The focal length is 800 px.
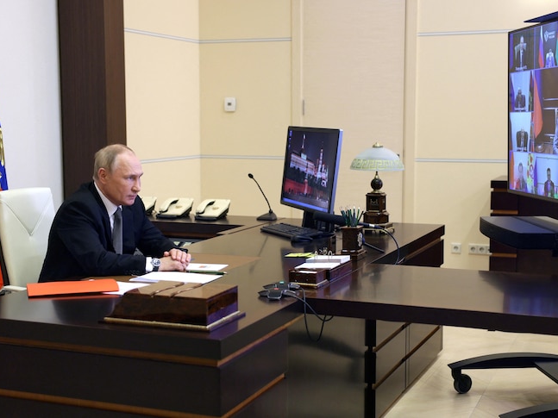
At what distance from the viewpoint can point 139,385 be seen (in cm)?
211

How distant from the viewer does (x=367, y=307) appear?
8.12 feet

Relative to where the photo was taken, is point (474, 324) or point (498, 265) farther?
point (498, 265)

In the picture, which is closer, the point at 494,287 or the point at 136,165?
the point at 494,287

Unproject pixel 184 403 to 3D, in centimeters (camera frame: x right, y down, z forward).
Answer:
(-24, 50, 207)

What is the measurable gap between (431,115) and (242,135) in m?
1.64

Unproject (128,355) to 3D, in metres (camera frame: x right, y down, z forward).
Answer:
(-0.40, 0.39, 2.12)

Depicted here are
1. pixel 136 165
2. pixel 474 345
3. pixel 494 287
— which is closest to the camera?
pixel 494 287

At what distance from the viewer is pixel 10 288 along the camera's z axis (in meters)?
3.20

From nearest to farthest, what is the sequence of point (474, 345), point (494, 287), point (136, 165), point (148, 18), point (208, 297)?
point (208, 297)
point (494, 287)
point (136, 165)
point (474, 345)
point (148, 18)

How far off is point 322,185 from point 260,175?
3108mm

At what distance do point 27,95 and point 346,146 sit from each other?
2.63 meters

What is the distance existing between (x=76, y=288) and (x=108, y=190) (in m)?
0.79

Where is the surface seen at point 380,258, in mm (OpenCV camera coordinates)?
(422, 204, 3305)

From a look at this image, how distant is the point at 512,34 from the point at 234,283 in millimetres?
1879

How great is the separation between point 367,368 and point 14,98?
2.95 metres

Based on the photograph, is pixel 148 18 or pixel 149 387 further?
pixel 148 18

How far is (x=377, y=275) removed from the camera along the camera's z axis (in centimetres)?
295

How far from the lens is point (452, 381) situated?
4.11 m

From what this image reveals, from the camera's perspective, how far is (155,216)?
4.77 m

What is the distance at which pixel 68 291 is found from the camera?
8.37 ft

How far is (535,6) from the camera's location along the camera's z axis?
19.4 feet

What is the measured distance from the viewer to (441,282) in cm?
281
